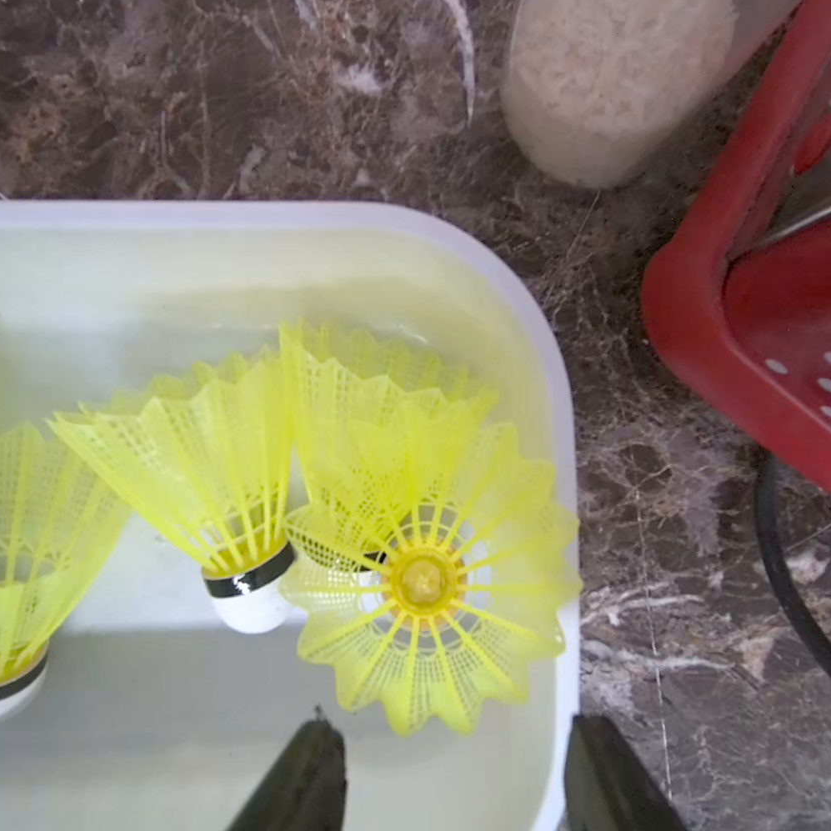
Operator: Which way and how far, horizontally and vertically, to line the fingers up with the glossy box near 89,220, in inches? A rough figure will do. Say it as you would aloud.
Robot: Left three inches, up three inches
Operator: How far forward until the jaws are level with the glossy box near 89,220, in inches? A rough figure will do. Say it as you would aloud.
Robot: Three inches
